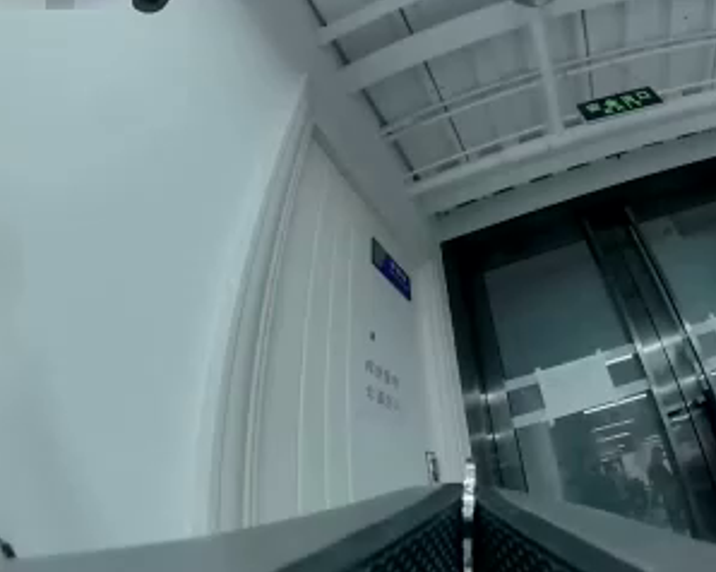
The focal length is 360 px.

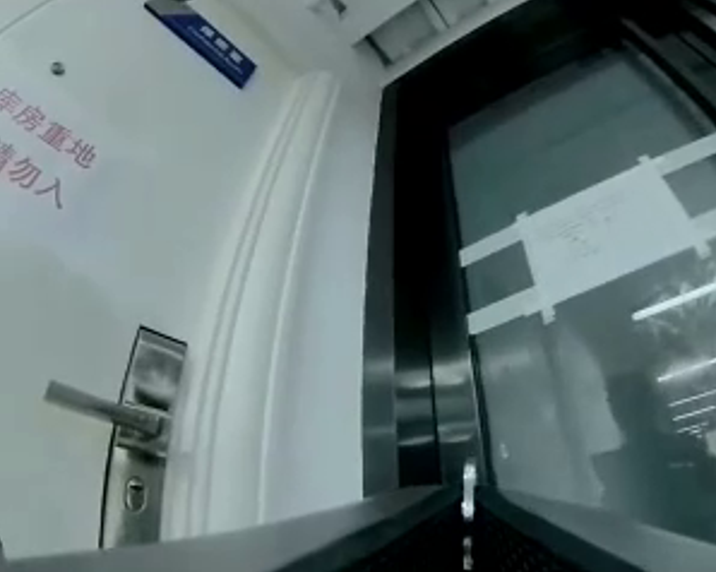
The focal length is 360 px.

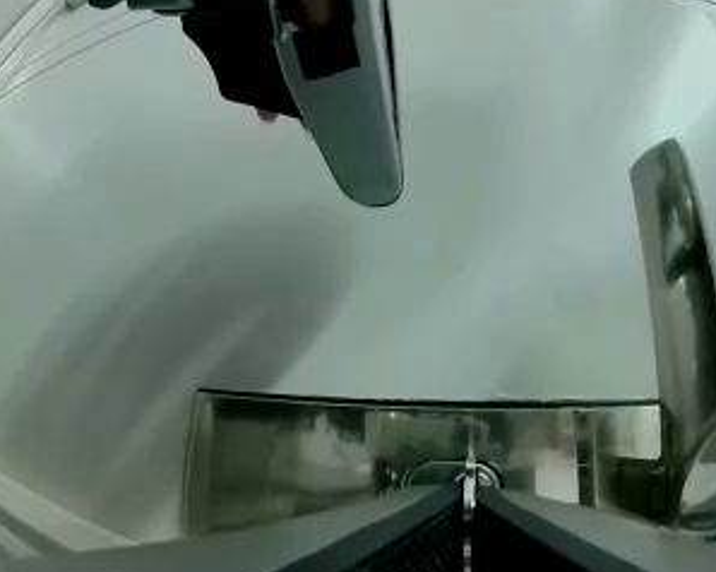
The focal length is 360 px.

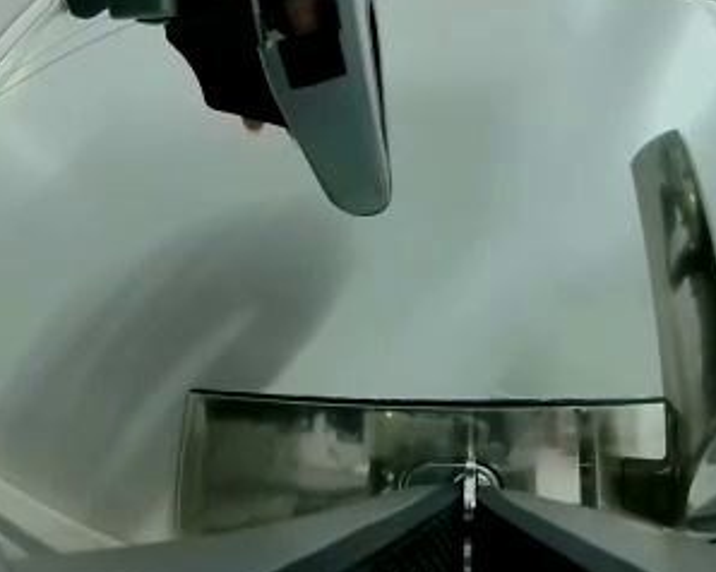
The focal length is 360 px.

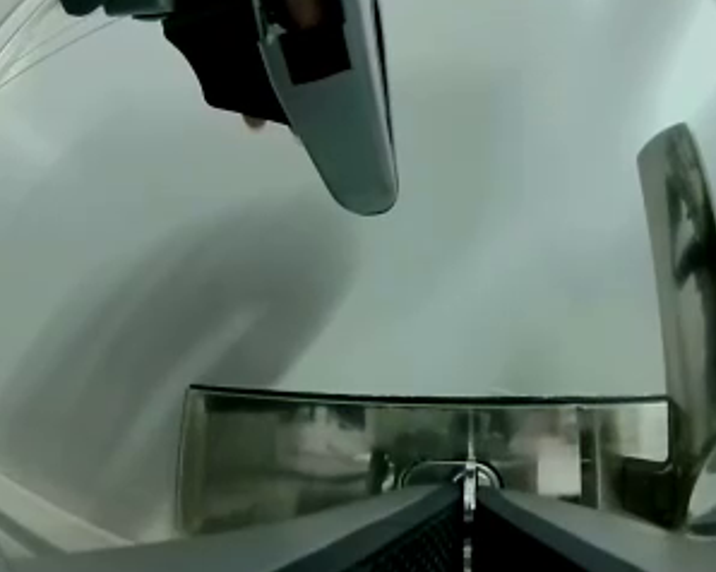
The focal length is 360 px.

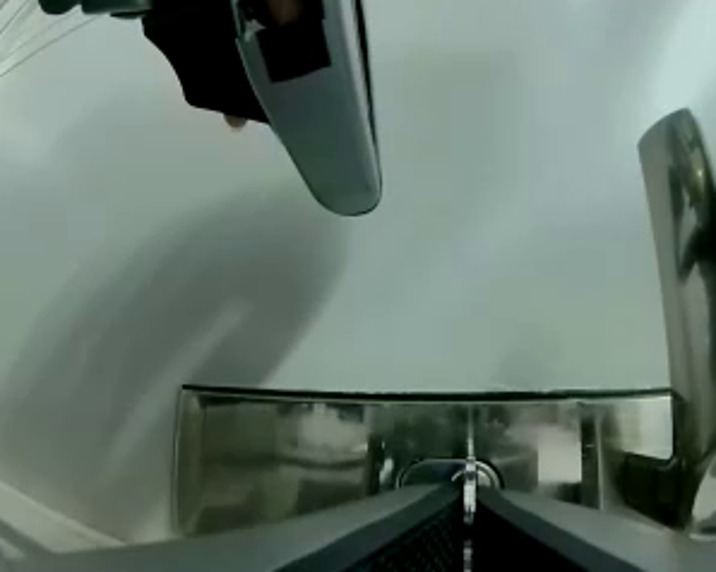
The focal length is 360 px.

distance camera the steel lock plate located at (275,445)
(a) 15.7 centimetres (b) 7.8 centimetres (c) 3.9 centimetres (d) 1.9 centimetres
a
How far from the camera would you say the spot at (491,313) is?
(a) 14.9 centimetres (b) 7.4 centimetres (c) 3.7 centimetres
a
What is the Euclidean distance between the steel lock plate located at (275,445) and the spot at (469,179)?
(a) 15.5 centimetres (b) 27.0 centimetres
a
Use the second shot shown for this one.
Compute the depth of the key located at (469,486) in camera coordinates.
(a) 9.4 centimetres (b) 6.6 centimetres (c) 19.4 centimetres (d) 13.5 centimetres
a
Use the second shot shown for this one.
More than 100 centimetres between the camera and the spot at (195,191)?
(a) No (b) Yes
a
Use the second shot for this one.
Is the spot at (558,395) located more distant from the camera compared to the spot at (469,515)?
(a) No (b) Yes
b
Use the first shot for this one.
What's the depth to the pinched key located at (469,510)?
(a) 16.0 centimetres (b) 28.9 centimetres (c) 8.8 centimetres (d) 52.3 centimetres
c
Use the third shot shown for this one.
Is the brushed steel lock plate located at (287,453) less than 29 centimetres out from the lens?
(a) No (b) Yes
b
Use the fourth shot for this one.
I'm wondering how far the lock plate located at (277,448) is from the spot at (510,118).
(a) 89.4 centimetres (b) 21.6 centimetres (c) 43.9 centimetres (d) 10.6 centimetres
b
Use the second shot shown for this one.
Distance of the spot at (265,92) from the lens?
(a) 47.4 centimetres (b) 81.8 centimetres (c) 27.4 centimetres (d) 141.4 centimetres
b
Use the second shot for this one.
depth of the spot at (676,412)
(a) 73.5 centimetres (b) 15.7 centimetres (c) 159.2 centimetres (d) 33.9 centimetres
d
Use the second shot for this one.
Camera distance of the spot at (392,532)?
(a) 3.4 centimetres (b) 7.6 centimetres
b
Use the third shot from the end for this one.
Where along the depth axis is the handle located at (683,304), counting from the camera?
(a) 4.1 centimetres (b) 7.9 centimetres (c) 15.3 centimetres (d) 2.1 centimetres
b
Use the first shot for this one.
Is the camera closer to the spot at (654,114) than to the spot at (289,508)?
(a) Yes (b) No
b
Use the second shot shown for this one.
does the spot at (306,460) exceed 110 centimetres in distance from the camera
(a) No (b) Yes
a
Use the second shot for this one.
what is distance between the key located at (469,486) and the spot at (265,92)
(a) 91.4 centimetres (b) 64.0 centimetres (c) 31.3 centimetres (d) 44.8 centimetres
a
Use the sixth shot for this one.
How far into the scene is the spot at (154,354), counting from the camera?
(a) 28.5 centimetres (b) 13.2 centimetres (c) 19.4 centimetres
c
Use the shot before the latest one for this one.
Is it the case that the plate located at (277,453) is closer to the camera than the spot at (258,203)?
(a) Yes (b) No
a
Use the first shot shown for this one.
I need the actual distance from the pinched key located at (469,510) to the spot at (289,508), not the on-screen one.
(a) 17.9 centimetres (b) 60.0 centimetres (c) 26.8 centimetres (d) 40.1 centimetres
b
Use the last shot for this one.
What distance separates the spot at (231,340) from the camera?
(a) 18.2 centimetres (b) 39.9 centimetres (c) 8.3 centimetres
a
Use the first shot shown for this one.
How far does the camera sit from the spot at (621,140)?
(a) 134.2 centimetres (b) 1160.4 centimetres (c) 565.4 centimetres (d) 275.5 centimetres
a
